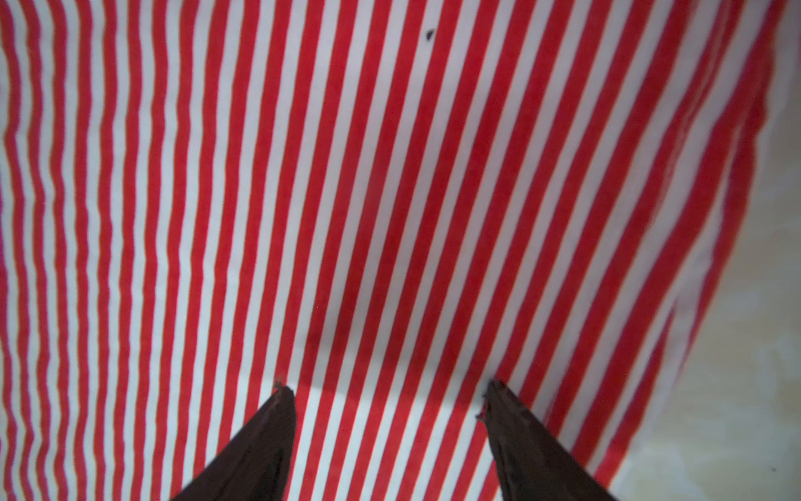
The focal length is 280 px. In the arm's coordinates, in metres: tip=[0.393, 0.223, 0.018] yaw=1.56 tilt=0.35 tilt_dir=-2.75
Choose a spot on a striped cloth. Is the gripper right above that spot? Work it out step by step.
Striped cloth: pixel (382, 202)
Spot straight below the gripper: (397, 387)
Gap right in the image: about -0.005 m
Gap up in the image: about 0.063 m
Image right, in the arm's axes = (cos(yaw), sin(yaw)) = (cos(1.56), sin(1.56)) = (0.011, 1.000)
Image up, in the arm's axes = (-sin(yaw), cos(yaw)) = (-1.000, 0.011)
Move = gap right * image right + gap up * image up = -0.005 * (0.011, 1.000) + 0.063 * (-1.000, 0.011) = (-0.063, -0.004) m
Goal = tip + move = (0.393, 0.223) + (-0.063, -0.004) = (0.330, 0.219) m
Length of the move = sqrt((-0.063)^2 + (-0.004)^2) = 0.063 m
Lined up (within 0.02 m)? 0.063 >= 0.02, so no
